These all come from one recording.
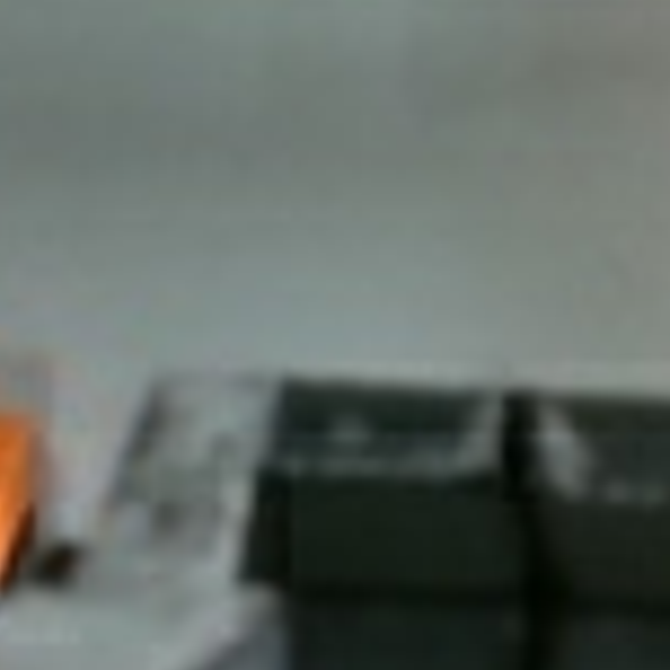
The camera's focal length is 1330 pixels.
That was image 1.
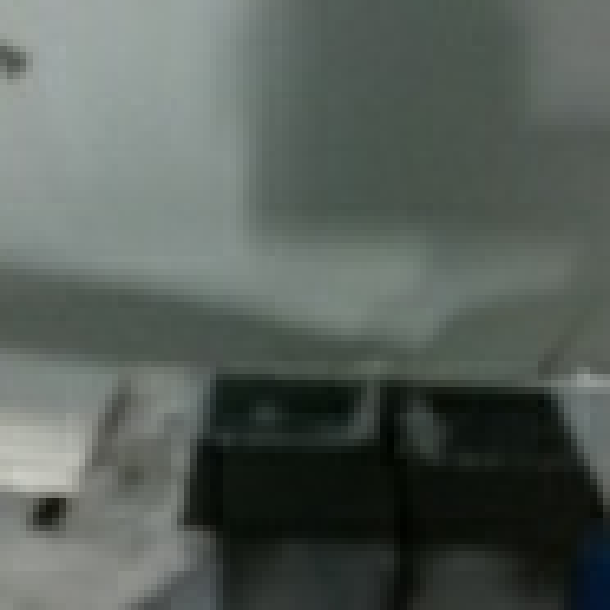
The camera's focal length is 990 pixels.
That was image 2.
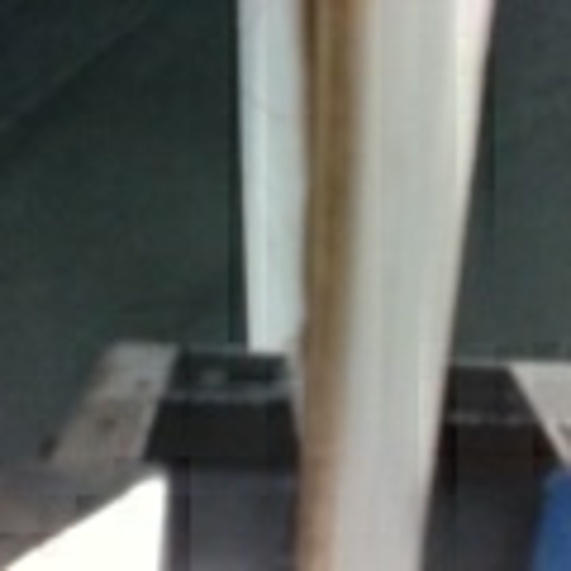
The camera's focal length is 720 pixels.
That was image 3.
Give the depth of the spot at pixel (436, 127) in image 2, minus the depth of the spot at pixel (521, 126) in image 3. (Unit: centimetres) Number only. -39
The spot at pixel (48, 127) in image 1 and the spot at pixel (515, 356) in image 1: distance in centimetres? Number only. 6
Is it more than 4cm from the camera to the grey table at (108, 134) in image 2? yes
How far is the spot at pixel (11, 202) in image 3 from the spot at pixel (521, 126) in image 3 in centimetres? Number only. 34
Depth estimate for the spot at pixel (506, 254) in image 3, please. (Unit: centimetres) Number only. 51
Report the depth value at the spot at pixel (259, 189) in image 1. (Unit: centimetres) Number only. 16
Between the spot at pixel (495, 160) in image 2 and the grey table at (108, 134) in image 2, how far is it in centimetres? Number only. 3
